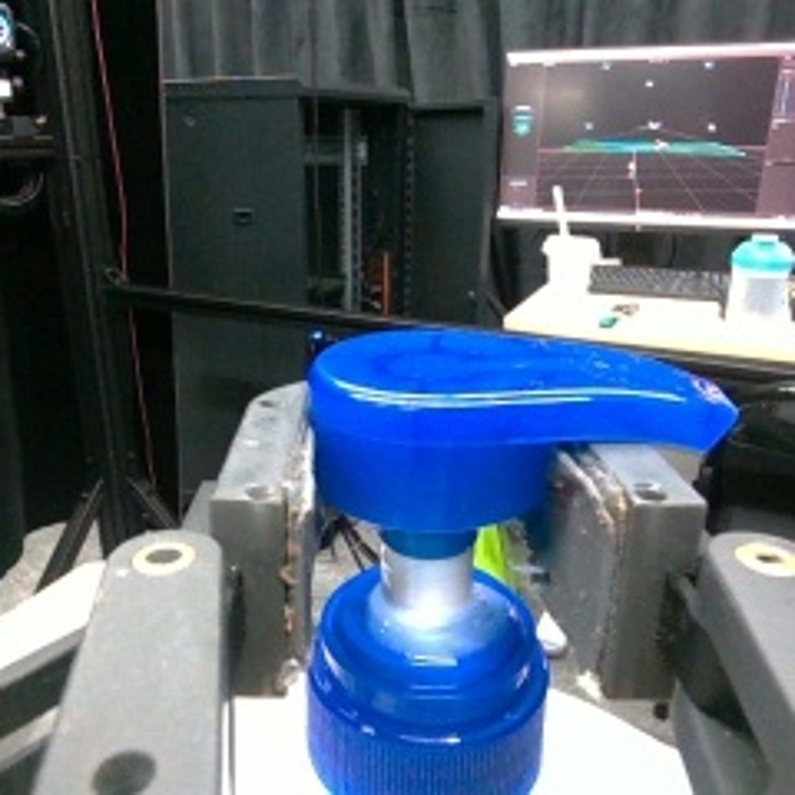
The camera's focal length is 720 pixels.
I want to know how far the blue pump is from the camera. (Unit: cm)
8.4 centimetres

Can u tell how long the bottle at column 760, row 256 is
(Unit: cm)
13.8 centimetres

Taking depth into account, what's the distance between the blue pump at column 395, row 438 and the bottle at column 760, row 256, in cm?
121.0 centimetres

